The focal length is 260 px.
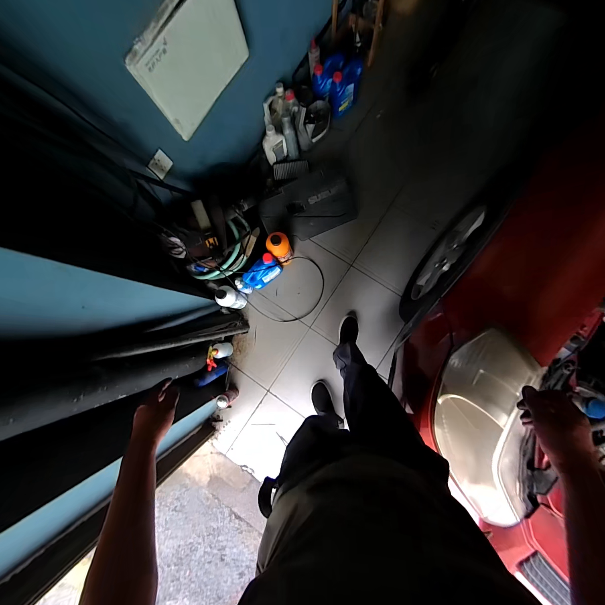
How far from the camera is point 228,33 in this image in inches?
34.11

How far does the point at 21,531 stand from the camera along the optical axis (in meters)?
0.462

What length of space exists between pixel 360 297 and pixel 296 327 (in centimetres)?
37.7

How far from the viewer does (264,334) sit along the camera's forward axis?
4.678 feet

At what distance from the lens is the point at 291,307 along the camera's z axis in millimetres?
1418

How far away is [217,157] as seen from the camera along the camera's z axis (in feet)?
3.809

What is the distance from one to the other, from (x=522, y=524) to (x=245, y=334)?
120.8 cm

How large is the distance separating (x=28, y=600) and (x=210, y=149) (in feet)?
4.495

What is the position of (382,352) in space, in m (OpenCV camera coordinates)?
(0.407, 0.252, 1.329)

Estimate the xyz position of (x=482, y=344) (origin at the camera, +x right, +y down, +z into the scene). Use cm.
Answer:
(41.6, 9.6, 60.5)

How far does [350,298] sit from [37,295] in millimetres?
1175

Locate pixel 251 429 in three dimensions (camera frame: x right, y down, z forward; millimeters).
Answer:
(-268, 665, 1370)

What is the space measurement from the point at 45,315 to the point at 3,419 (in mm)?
206

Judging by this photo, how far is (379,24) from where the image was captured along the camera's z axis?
1.285 meters

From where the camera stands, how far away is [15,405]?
47.6 centimetres

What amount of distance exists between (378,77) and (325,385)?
163.8 cm

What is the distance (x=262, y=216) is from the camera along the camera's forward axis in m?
1.324

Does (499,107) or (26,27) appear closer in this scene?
(26,27)

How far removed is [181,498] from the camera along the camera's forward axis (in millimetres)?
1337

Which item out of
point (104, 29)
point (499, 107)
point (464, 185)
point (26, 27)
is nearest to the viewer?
point (26, 27)

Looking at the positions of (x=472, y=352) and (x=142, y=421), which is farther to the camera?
(x=472, y=352)

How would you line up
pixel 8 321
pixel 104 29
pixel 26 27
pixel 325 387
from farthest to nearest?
pixel 325 387 > pixel 104 29 > pixel 26 27 > pixel 8 321

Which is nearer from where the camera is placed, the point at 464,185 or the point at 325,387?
the point at 325,387
